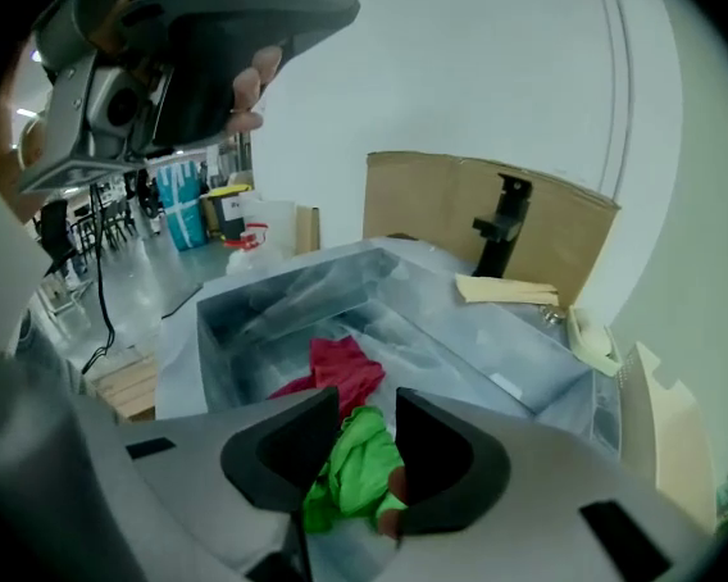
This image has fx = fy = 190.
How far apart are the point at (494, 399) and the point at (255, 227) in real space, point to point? about 941 mm
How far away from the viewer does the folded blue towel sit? no folded blue towel in view
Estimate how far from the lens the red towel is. about 268 mm
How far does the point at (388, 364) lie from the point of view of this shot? about 311 mm
